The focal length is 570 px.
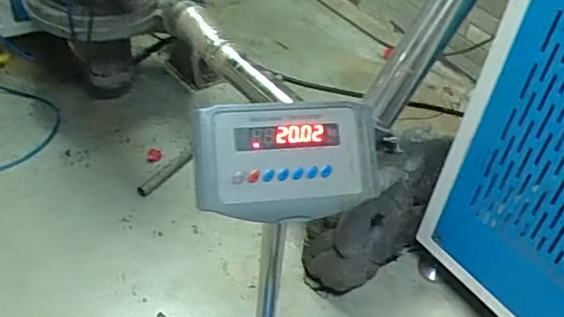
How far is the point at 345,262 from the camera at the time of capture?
1425mm

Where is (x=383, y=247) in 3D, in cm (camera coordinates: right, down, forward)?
(29.2, 25.6, 163.1)

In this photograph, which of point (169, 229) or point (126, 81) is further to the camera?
point (126, 81)

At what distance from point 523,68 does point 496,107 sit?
0.11 meters

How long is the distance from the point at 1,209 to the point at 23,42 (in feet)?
2.40

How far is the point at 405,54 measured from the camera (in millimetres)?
1342

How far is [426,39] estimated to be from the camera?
4.322 ft

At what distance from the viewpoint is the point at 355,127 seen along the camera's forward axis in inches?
30.74

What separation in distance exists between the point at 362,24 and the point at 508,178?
152.1 cm

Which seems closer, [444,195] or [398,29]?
[444,195]

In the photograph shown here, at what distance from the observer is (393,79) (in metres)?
1.38

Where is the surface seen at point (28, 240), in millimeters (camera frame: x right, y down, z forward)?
(-718, 232, 1606)

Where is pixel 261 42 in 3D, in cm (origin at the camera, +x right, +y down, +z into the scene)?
(-9.2, -51.4, 250.1)

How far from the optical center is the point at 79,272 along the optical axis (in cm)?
153.5

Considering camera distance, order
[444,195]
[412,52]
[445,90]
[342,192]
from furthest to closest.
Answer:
[445,90], [444,195], [412,52], [342,192]

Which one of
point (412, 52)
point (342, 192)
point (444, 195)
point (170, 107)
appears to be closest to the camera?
point (342, 192)

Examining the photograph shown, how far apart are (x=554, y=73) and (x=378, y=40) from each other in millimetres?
1549

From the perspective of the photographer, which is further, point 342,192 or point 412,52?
point 412,52

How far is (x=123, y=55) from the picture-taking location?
6.776ft

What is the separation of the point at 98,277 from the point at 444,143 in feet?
3.27

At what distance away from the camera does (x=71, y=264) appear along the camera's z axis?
1556mm

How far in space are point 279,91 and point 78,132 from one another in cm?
79.1

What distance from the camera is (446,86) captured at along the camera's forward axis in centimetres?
235.5
